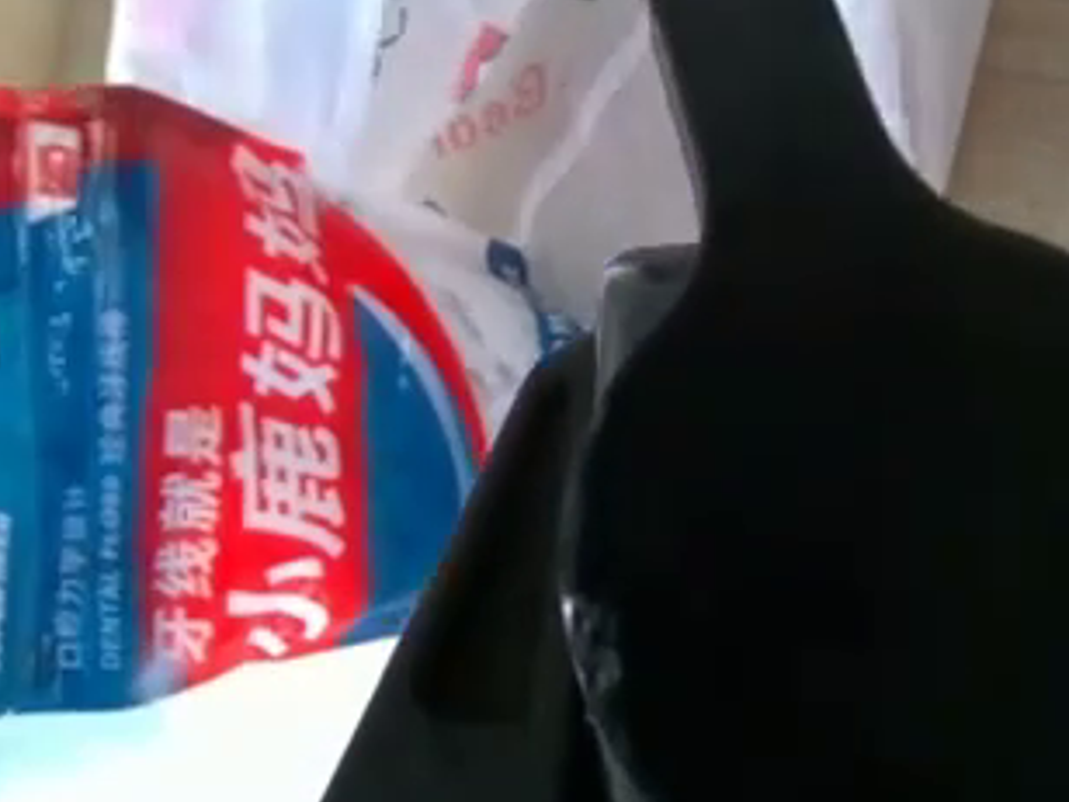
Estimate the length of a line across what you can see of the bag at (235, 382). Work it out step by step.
True size: about 13.6 cm
Edge pixels: (228, 672), (242, 134)
Size in pixels = sqrt((242 - 228)^2 + (672 - 134)^2) = 538 px
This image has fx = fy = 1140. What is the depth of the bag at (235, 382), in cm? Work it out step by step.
Distance from the camera = focal length * true size / size in pixels = 1140 * 13.6 / 538 = 28.8 cm
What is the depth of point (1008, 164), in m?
0.277
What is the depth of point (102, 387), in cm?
26.4
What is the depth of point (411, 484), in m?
0.314
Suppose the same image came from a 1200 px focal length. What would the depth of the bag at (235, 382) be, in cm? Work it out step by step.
Distance from the camera = focal length * true size / size in pixels = 1200 * 13.6 / 538 = 30.3 cm
